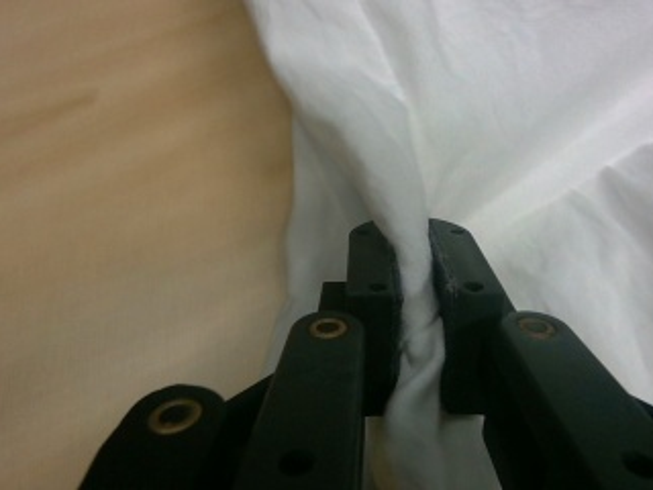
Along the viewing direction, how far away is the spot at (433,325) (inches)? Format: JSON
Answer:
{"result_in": 3.4}
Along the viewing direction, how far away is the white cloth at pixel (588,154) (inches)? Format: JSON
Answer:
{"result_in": 4.8}
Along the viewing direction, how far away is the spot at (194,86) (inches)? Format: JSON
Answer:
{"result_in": 5.9}
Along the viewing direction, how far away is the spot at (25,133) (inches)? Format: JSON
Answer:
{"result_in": 5.7}
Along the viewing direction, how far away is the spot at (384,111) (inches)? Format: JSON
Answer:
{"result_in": 4.8}
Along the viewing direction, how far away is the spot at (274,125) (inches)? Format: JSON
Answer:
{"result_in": 5.6}
